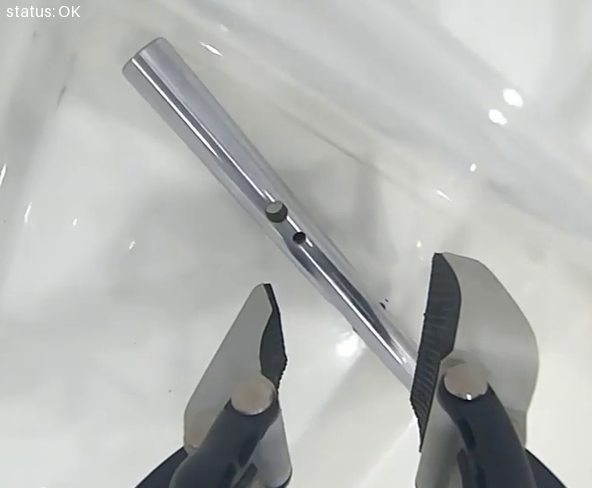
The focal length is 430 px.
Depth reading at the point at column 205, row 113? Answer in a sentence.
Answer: The camera sees the point at column 205, row 113 at a depth of 134 mm.
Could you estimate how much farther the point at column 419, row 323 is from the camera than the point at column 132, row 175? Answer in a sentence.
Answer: Relative to the camera, the point at column 419, row 323 is deeper than the point at column 132, row 175 by 26 mm.
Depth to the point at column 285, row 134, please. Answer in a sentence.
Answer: The point at column 285, row 134 has a depth from the camera of 140 mm.
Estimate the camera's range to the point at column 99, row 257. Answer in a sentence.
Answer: The camera sees the point at column 99, row 257 at a depth of 155 mm.
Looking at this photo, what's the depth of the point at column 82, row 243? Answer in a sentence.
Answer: Seen from the camera, the point at column 82, row 243 lies at a depth of 153 mm.
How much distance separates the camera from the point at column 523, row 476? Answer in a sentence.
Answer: The point at column 523, row 476 has a depth from the camera of 64 mm.
